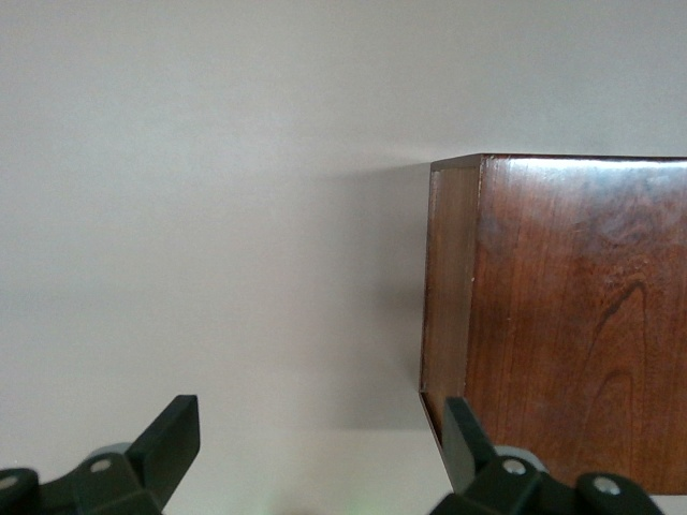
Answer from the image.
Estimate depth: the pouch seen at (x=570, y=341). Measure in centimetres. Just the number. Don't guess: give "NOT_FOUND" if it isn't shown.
NOT_FOUND
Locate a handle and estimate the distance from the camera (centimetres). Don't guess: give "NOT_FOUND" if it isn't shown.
NOT_FOUND
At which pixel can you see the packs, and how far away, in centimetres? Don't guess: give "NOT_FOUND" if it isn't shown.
NOT_FOUND
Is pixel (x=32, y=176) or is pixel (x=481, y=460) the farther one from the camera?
pixel (x=32, y=176)
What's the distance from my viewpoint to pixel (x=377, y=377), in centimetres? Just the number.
63.3
